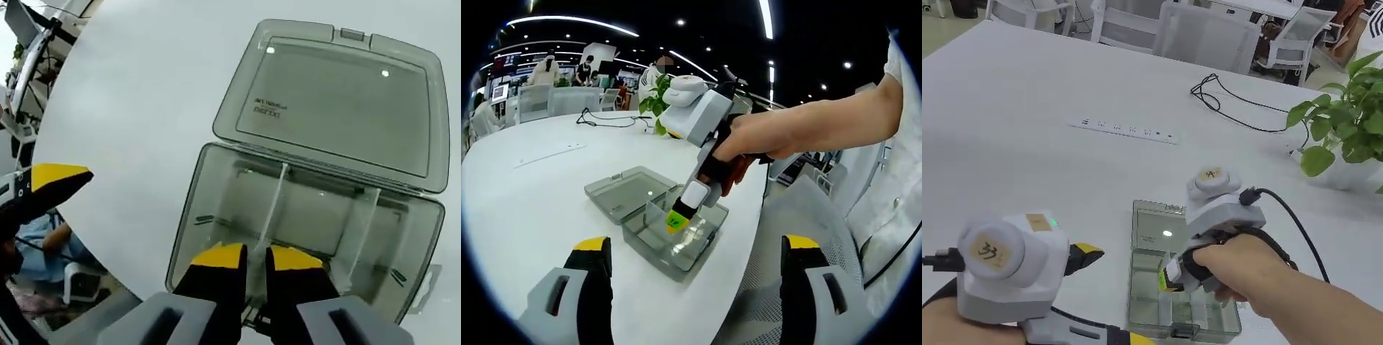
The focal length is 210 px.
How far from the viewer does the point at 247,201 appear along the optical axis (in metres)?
0.165

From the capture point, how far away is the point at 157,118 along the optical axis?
8.49 inches

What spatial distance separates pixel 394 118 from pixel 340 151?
1.93 inches

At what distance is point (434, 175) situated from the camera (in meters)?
0.087

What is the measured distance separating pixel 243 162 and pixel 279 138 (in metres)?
0.043

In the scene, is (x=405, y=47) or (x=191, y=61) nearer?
(x=405, y=47)

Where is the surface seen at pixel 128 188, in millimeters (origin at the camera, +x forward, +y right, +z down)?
(221, -116, 21)

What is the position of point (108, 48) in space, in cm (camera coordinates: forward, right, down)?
(30.3, -24.2, -22.2)

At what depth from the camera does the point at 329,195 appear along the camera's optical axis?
141mm

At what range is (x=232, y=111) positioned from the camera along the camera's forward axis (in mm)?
144

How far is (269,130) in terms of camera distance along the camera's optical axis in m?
0.137

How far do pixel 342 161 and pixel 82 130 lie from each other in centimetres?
36.5

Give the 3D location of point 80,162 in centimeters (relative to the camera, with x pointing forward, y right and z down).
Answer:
(27.5, -23.8, -0.8)

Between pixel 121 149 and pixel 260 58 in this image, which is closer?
pixel 260 58

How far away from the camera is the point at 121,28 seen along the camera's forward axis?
0.299 metres

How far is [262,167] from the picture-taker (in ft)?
0.534

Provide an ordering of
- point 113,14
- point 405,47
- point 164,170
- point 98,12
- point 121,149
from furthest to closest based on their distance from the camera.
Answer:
point 98,12 → point 113,14 → point 121,149 → point 164,170 → point 405,47

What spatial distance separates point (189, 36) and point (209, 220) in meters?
0.212

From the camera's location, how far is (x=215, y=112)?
0.617 feet

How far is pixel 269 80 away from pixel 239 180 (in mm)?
81

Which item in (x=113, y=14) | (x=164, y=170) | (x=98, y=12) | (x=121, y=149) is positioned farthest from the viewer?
(x=98, y=12)

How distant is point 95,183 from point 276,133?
24.8 centimetres

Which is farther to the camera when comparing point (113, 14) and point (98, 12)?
point (98, 12)
